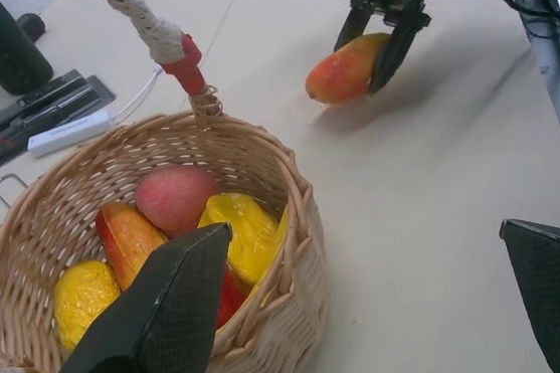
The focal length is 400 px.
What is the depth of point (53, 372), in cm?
22.9
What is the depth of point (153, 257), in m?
0.075
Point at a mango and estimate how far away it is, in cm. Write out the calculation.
Pixel: (339, 70)
Opposite edges: (312, 98), (379, 53)
Apparent span = √((379 - 312)² + (98 - 53)²) = 81 px
Real span ≈ 7.3 cm
Distance from the camera = focal length × real span / apparent span = 400 × 7.3 / 81 = 36.0 cm
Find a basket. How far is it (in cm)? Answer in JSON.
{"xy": [291, 263], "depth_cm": 17.6}
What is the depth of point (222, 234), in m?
0.096
